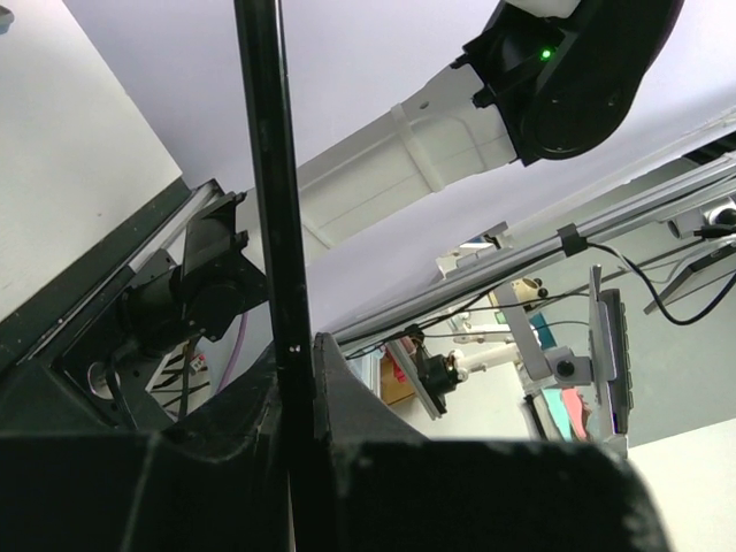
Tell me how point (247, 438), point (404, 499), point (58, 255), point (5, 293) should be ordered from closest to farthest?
point (404, 499)
point (247, 438)
point (5, 293)
point (58, 255)

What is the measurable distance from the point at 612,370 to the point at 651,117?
396 mm

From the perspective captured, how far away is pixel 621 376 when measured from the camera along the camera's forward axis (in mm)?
506

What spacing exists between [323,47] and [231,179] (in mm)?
215

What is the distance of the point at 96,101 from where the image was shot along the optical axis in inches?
20.15

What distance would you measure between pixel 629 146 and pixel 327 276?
47.0 centimetres

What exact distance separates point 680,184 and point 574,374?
0.277 metres

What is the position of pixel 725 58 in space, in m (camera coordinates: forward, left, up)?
(0.675, -0.454, 0.279)

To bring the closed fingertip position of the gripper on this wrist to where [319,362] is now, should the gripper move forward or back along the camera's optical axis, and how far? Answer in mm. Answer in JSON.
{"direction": "back", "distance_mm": 38}

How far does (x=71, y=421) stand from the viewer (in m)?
0.328

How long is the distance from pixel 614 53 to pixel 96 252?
412 mm

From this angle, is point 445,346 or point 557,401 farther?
point 557,401

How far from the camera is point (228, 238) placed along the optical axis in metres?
0.356

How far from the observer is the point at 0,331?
30.9 centimetres

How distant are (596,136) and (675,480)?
261.0cm

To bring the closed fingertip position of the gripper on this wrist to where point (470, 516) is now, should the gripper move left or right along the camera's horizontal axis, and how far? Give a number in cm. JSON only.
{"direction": "right", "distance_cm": 2.4}

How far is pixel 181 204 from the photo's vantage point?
60.3cm

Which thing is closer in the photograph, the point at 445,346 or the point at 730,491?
the point at 445,346

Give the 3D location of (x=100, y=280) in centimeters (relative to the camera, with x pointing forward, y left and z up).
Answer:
(41.5, 23.4, -0.3)

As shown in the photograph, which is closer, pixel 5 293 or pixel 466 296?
pixel 5 293

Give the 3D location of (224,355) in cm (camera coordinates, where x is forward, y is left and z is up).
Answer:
(54.0, 16.0, -8.9)

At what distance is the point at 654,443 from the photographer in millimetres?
2527

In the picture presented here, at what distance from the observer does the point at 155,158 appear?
0.579 metres

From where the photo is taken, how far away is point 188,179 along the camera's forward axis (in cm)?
68.0

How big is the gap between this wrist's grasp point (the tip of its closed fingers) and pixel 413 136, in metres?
0.202

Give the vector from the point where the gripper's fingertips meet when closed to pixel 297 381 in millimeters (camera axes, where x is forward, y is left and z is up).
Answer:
(-55, -5, -1)

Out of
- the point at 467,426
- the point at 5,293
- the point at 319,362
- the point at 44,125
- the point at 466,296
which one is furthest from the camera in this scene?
the point at 467,426
